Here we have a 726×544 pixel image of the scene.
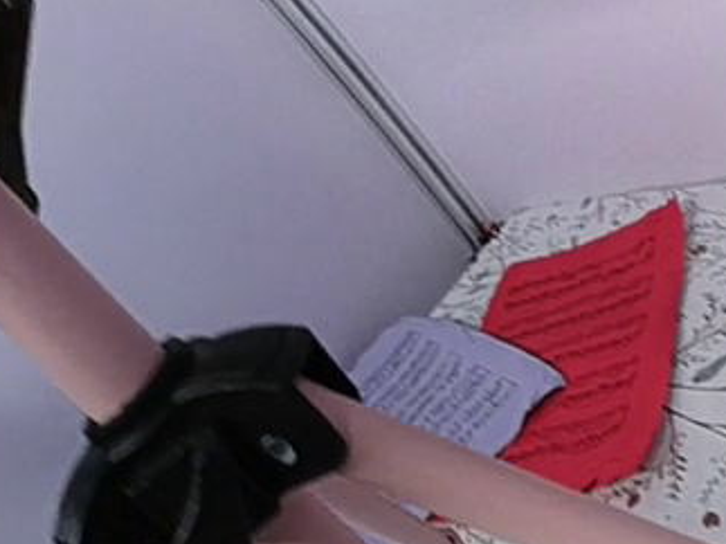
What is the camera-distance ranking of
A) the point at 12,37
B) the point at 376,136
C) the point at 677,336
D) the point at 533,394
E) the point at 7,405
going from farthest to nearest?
the point at 376,136 > the point at 7,405 > the point at 533,394 > the point at 677,336 > the point at 12,37

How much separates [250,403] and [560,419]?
429mm

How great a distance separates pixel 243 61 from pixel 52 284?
70.5 cm

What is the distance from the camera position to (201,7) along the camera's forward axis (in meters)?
0.76

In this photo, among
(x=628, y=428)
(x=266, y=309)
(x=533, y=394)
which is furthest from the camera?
(x=266, y=309)

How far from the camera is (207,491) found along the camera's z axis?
0.12 m

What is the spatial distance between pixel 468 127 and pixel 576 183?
0.13 m

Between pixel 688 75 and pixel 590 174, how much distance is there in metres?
0.18

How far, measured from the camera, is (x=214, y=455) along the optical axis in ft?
0.39

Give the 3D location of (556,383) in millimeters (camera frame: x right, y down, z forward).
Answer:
(140, 79, 540)

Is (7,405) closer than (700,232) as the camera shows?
No

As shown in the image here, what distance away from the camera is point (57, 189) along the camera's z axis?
0.69 metres

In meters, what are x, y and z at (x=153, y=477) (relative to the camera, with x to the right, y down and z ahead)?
(-0.034, 0.033, 0.117)

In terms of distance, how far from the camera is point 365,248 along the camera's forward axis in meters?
0.84

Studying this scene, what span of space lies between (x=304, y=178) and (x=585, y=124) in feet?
0.99

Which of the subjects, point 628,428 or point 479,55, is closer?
point 628,428

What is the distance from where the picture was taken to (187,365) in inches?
5.00

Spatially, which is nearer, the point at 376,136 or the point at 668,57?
the point at 668,57

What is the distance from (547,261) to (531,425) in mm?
207

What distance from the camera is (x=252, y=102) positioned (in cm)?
78.8

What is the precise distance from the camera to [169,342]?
13.2 cm

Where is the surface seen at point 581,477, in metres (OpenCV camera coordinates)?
(0.134, 0.123, 0.442)

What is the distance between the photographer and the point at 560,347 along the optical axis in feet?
1.90
